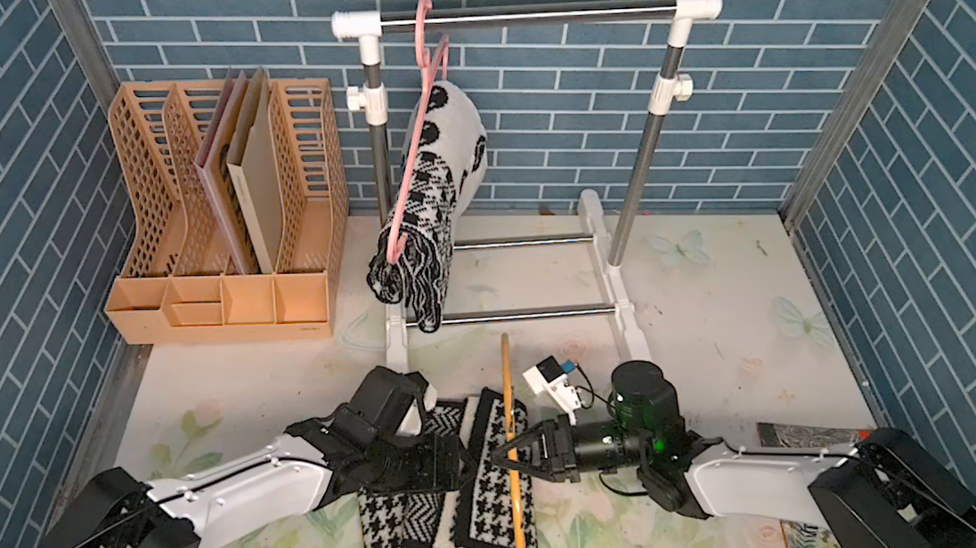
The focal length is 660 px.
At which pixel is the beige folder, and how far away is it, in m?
(256, 182), 0.898 m
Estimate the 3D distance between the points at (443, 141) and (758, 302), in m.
0.63
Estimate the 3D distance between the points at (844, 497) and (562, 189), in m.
0.82
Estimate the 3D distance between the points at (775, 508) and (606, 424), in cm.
22.0
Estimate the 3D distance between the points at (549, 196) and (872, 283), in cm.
55.0
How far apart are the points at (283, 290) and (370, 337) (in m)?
0.16
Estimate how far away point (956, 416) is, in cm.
87.4
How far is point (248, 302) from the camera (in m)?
1.05
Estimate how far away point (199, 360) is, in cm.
103.7
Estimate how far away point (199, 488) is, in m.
0.50
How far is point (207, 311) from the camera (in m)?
1.02
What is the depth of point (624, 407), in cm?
71.8
